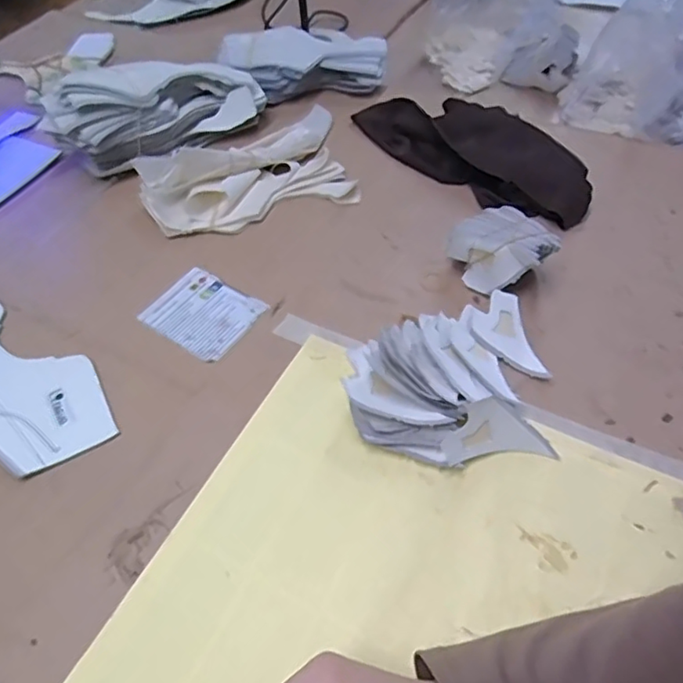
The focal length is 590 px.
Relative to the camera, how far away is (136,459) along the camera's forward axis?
41.8 centimetres

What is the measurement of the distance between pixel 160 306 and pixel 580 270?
1.177 feet

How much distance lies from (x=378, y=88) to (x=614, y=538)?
53.3 centimetres

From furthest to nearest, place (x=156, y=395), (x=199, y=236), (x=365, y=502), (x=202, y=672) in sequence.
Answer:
(x=199, y=236) → (x=156, y=395) → (x=365, y=502) → (x=202, y=672)

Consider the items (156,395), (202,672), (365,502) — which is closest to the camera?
(202,672)

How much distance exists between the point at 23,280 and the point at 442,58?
57.8cm

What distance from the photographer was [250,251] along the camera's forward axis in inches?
21.22

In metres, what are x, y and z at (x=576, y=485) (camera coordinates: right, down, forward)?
(0.156, 0.095, 0.393)

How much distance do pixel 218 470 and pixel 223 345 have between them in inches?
4.32

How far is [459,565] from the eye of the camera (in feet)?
1.204

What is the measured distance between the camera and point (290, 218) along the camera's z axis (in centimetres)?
56.1

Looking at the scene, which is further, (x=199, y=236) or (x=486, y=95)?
(x=486, y=95)

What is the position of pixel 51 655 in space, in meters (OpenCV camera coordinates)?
(-0.170, 0.184, 0.347)

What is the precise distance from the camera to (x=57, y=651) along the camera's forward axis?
0.348 metres

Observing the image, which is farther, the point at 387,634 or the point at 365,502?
the point at 365,502

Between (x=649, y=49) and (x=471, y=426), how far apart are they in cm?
51.0

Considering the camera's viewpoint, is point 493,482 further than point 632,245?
No

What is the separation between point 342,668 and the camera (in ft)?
0.927

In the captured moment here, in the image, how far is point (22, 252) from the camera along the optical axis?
54.6cm

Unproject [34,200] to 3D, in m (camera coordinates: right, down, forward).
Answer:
(-0.311, -0.142, 0.600)

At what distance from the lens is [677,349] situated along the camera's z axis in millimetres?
454

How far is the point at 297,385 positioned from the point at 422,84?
51.9cm

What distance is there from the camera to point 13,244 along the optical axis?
0.554m
